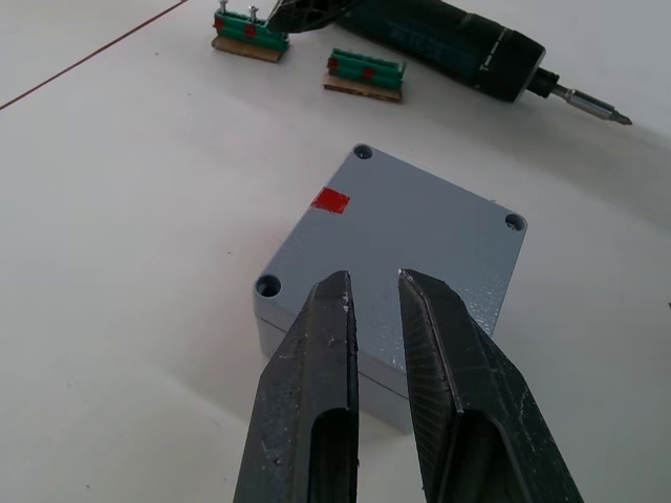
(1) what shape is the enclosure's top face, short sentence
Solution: It's roughly square.
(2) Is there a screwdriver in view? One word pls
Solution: Yes
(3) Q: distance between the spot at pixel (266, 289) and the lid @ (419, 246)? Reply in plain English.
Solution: Around 2.1 inches, point to point.
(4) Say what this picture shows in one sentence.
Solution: A gripper's two dark fingers are over a grey box with a red mark on its lid, with a dark green power screwdriver and two small green parts behind it on a pale surface.
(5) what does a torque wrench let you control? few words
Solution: How tightly a fastener is turned
